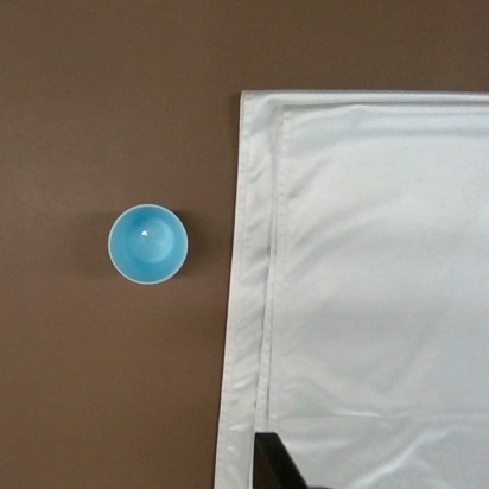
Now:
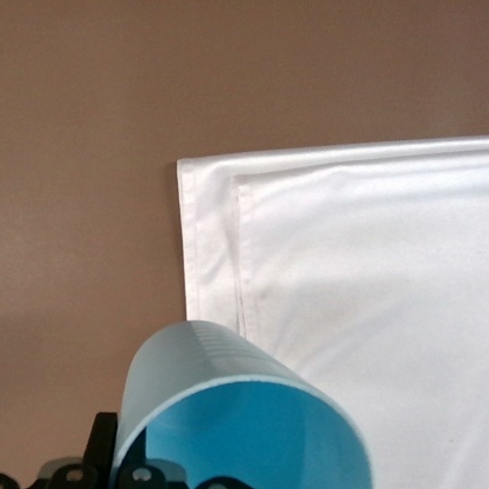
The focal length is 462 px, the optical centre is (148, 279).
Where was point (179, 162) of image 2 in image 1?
[243, 92]
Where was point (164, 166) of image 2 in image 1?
[231, 94]
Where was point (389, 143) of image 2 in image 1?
[397, 91]
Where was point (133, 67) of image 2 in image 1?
[217, 18]
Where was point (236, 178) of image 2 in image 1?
[283, 107]
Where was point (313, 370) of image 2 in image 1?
[322, 252]
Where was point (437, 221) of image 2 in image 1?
[425, 152]
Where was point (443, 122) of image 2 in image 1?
[439, 79]
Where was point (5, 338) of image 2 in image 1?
[106, 208]
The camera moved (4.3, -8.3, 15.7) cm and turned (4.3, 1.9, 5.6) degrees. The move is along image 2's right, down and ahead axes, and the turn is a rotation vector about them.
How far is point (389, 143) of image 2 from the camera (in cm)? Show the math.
Same point in image 1: (397, 91)
Lens distortion: small
With the camera's turn undone = (397, 91) rotated by (-4.3, -1.9, -5.6) degrees = (354, 112)
Parallax in x = 354 - 389 = -35 px
Pixels from centre = 354 - 148 = 206 px
Depth = (focal length * move right - pixels from centre * move ahead) / parallax = (462 * 4.3 - 206 * 15.7) / (-35) = (1986.6 - 3234.2) / (-35) = -1247.6 / (-35) = 35.6 cm
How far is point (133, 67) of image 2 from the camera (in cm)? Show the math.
Same point in image 1: (217, 18)
Lens distortion: small
With the camera's turn undone = (217, 18) rotated by (-4.3, -1.9, -5.6) degrees = (176, 58)
Parallax in x = 176 - 133 = 43 px
Pixels from centre = 176 - 148 = 28 px
Depth = (focal length * move right - pixels from centre * move ahead) / parallax = (462 * 4.3 - 28 * 15.7) / 43 = (1986.6 - 439.6) / 43 = 1547 / 43 = 36.0 cm
